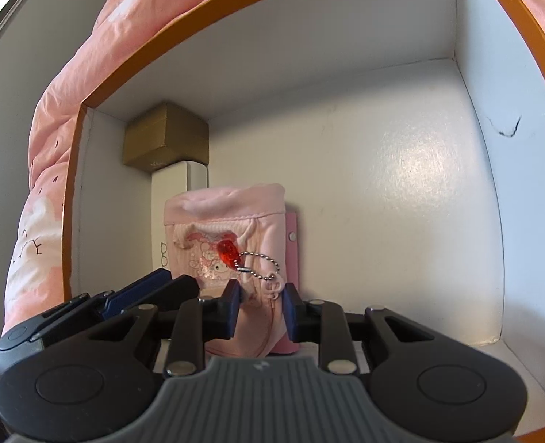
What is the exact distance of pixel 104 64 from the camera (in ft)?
0.944

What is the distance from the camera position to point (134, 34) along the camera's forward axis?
265 millimetres

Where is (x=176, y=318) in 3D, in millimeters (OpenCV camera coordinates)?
(-31, 32, 82)

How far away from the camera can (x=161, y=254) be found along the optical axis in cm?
22.3

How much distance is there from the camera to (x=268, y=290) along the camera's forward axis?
13.3 cm

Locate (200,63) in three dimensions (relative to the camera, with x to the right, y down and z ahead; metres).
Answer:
(-0.048, -0.109, 0.161)

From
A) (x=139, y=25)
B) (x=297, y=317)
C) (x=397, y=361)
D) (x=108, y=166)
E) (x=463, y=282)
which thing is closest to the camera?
(x=397, y=361)

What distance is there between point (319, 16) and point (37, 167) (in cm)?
49.2

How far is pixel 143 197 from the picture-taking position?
0.237 meters

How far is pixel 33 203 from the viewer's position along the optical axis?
306 mm

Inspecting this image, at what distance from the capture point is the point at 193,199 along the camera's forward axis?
166mm

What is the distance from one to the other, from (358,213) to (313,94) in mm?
101

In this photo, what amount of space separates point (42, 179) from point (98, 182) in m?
0.268

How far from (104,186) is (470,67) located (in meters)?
0.304

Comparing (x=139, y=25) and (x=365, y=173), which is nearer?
(x=365, y=173)

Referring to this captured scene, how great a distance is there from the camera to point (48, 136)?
353 millimetres

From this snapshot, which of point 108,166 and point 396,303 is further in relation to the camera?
point 108,166

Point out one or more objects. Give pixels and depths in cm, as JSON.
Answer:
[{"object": "pouch", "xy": [227, 212], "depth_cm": 15.6}]
